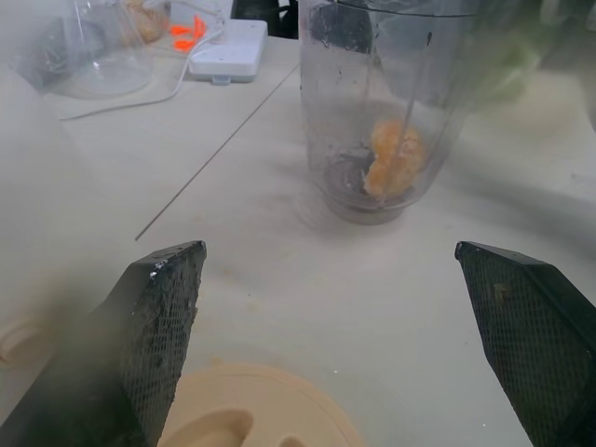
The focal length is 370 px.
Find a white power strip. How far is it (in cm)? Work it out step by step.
Location: (228, 60)
Opposite edges: (196, 52), (262, 52)
Size in the image = 262 − 196 = 66 px
Physical size ≈ 8.8 cm
Depth = focal length × physical size ÷ size in the image = 370 × 8.8 ÷ 66 = 49.3 cm
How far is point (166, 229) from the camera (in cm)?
28.7
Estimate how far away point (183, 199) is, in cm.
31.2
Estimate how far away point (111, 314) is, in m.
0.060
